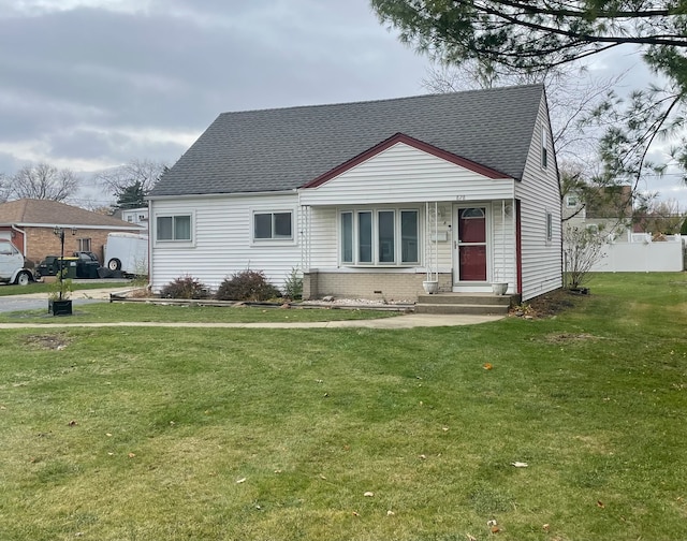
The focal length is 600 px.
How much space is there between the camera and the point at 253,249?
1753 cm

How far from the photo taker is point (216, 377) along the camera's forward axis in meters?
7.17

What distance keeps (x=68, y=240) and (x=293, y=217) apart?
75.8ft

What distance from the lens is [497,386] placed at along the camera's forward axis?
682 centimetres

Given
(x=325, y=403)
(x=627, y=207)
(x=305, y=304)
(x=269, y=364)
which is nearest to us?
(x=325, y=403)

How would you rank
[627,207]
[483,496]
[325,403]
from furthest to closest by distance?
[627,207] → [325,403] → [483,496]

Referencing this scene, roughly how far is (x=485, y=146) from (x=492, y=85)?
234 inches

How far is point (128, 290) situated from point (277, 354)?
560 inches

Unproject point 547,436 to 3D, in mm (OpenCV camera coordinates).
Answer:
(1763, 1430, 5176)

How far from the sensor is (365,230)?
15.9m

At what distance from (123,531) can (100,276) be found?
2953cm

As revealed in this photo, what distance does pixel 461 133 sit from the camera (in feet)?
53.4

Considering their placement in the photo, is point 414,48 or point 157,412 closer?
point 157,412

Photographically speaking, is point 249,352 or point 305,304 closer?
point 249,352

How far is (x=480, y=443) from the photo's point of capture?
4.96 m

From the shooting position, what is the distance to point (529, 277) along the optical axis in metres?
15.8

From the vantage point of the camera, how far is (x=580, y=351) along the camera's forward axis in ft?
29.4

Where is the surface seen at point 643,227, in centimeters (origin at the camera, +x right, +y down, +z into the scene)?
(501, -73, 1002)

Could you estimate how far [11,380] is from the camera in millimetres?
6973

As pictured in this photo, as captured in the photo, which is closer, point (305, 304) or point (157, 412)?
point (157, 412)

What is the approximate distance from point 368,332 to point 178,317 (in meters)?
4.84

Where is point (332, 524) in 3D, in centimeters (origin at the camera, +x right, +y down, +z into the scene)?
(-7, 151, 358)

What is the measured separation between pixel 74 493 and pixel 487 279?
1225cm
